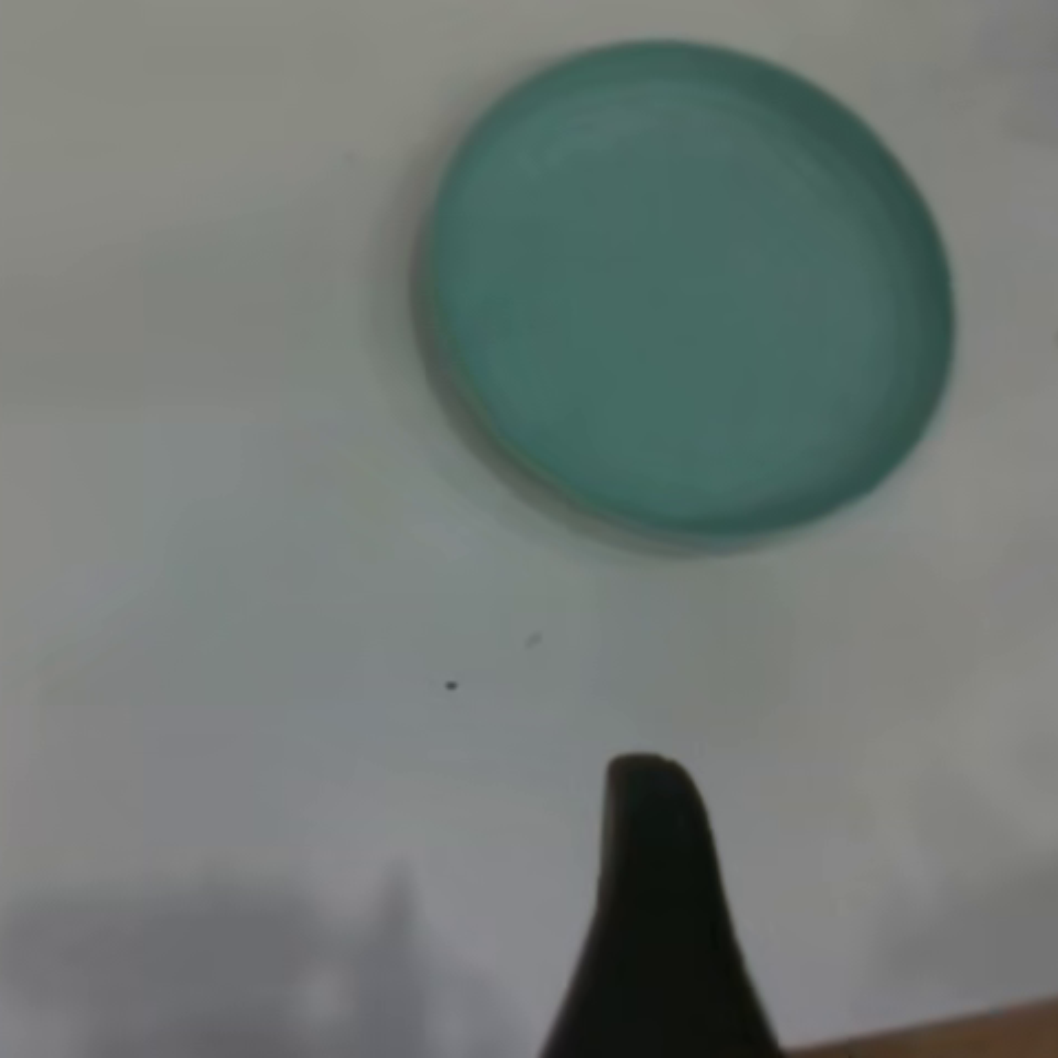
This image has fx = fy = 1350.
> Would the green plate make it through a 8.2 centimetres-wide passage? Yes or no?
no
